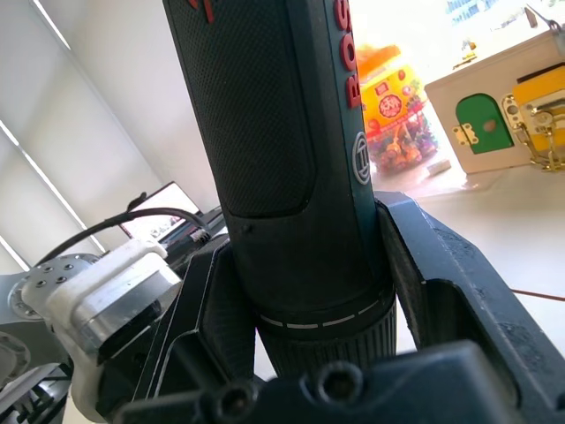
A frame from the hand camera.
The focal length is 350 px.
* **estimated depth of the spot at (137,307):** 14 centimetres.
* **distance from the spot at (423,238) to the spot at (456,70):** 41 centimetres.
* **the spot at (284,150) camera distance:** 6 centimetres.
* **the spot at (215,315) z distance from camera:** 7 centimetres.
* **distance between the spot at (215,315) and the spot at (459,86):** 44 centimetres.
